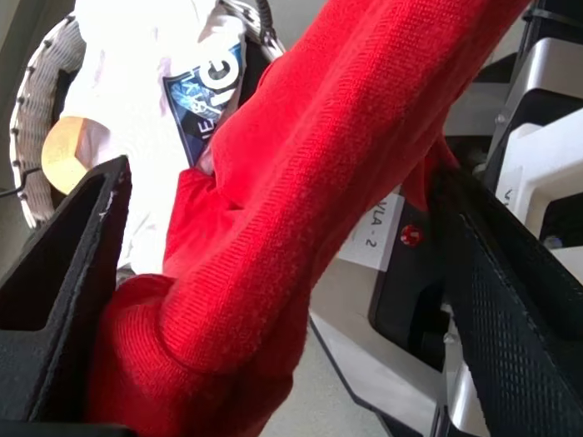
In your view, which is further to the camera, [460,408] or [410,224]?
[410,224]

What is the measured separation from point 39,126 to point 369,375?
0.529m

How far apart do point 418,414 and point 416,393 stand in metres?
0.027

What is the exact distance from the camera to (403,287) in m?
0.729

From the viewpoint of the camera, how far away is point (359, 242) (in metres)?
0.721

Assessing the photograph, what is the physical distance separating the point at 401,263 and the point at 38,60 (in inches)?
20.85

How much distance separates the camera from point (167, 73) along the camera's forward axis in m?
0.627

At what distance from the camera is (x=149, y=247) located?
0.598 meters

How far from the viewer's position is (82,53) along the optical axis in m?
0.689

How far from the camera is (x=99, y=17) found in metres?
0.626

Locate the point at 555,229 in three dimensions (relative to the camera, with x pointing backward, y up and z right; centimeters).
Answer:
(-49.6, -0.9, 22.6)

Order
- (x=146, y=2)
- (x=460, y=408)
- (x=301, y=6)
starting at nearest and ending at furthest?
(x=460, y=408) < (x=146, y=2) < (x=301, y=6)

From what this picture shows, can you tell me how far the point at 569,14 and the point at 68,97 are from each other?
545 mm

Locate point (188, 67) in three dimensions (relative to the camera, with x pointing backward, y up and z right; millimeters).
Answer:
(-628, 180, -124)

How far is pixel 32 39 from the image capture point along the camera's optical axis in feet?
3.263

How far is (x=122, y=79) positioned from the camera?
0.627 metres

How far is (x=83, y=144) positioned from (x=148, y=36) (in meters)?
0.152

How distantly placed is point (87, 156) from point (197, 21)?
0.685 feet

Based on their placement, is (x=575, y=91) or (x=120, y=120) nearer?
(x=575, y=91)

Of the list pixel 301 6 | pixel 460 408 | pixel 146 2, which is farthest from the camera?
pixel 301 6

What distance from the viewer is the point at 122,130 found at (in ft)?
2.081

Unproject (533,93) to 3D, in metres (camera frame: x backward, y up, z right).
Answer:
(-0.527, 0.117, 0.223)
